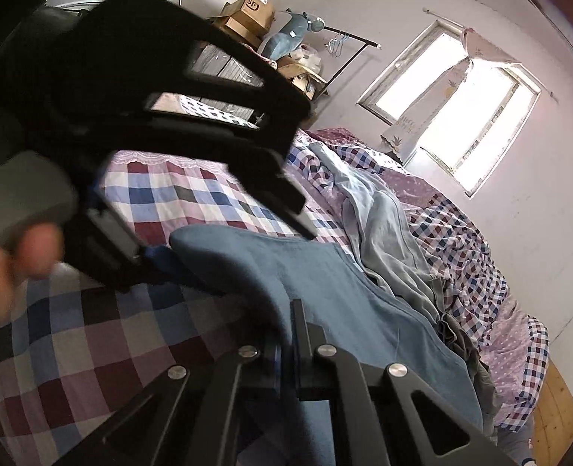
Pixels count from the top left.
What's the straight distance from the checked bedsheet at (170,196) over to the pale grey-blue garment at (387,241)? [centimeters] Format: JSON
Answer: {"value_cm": 52.4}
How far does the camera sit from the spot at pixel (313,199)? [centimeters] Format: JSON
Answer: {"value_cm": 60.0}
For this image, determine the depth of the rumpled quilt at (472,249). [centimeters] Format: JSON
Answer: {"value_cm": 67.8}
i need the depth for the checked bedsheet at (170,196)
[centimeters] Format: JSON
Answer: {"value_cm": 19.8}
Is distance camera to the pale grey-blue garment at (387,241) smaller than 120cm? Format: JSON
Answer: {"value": true}
